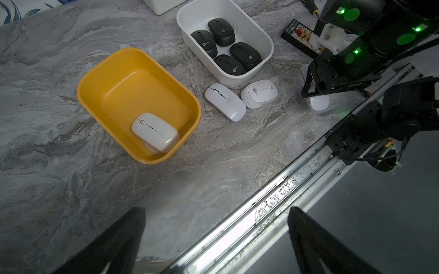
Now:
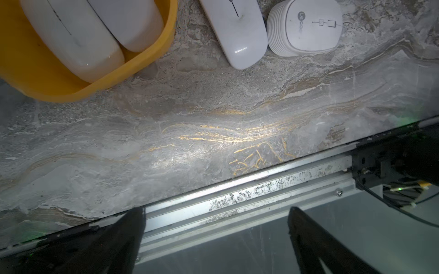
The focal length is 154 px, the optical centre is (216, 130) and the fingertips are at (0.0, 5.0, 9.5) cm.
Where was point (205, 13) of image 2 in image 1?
[212, 104]
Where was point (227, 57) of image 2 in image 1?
[229, 118]
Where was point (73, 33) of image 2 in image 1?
[158, 131]
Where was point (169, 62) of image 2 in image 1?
[201, 131]
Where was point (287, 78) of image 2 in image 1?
[263, 117]
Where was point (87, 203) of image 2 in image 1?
[166, 245]
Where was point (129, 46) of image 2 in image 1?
[181, 130]
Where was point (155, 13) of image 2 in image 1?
[191, 112]
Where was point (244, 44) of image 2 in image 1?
[235, 109]
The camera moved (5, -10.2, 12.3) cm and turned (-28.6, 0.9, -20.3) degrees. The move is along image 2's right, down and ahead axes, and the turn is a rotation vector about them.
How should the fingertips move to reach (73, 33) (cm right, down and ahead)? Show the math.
In image 1: (158, 131)
Lens distortion: small
Corrected for the turn = (158, 131) rotated by (28.6, -0.9, 20.3) degrees = (164, 22)
Shift in x = 164 - 73 = 91 px
Pixels from centre = 164 - 216 = -52 px
Depth = (focal length × move right - pixels from centre × move ahead) / shift = (154 × 5 - (-52) × 12.3) / 91 = (770 - (-639.6)) / 91 = 1409.6 / 91 = 15.5 cm
Right of the camera ≈ -14.5 cm
Down from the camera ≈ -9.2 cm
From the fingertips = (right, down, depth) - fingertips = (-14.5, -9.2, 15.5) - (0.0, 5.0, 9.5) = (-14.5, -14.2, 6.0) cm
Is that point where the fingertips would close? no
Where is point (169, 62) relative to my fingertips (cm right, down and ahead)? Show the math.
In image 1: (201, 131)
Lens distortion: small
Corrected for the turn = (201, 131) rotated by (28.6, -0.9, 20.3) degrees = (212, 42)
Shift in x = 212 - 169 = 43 px
Pixels from centre = 212 - 216 = -4 px
Depth = (focal length × move right - pixels from centre × move ahead) / shift = (154 × 5 - (-4) × 12.3) / 43 = (770 - (-49.2)) / 43 = 819.2 / 43 = 19.1 cm
Right of the camera ≈ -5.8 cm
Down from the camera ≈ -7.9 cm
From the fingertips = (right, down, depth) - fingertips = (-5.8, -7.9, 19.1) - (0.0, 5.0, 9.5) = (-5.8, -12.9, 9.6) cm
Is that point where the fingertips would close? no
